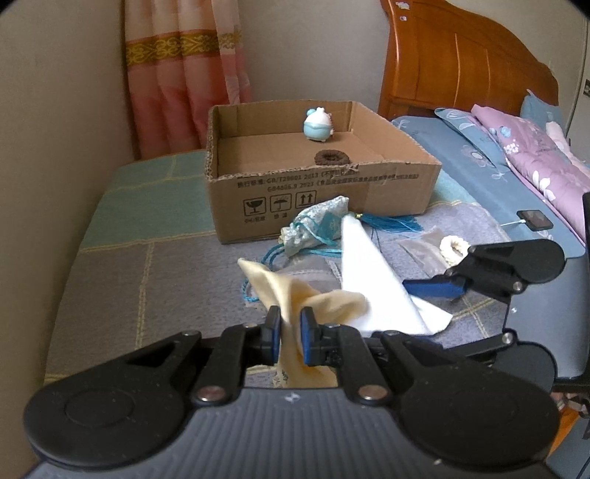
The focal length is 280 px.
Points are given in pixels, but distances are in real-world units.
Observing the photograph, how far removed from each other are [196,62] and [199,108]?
0.12 m

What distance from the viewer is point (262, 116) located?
1.373 ft

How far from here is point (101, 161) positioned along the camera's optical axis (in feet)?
1.26

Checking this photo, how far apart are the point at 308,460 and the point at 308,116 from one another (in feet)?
1.45

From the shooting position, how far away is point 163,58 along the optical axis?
473 millimetres

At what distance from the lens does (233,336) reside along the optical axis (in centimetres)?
9.1

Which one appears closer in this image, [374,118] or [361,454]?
[361,454]

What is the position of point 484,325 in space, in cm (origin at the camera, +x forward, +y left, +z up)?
(20.9, -18.5, -7.5)

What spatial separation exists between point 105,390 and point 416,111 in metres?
1.26

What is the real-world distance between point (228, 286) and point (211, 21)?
631 mm

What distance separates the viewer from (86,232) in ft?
0.92

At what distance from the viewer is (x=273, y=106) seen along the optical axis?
0.41m

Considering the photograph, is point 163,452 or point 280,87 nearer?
point 163,452

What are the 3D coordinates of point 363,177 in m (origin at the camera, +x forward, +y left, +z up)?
(0.254, -0.069, 0.069)

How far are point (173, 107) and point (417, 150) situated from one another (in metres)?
0.56

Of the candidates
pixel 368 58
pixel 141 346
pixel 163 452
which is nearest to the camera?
pixel 163 452

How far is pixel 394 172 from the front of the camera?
260 millimetres

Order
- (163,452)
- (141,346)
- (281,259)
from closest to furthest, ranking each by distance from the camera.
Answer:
1. (163,452)
2. (141,346)
3. (281,259)

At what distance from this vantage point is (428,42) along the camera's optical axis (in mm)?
800

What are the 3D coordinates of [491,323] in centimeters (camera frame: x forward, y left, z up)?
(21.0, -19.6, -7.4)

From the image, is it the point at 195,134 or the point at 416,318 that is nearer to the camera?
the point at 416,318

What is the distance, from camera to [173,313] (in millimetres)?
213

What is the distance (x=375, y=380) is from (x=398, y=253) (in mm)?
229
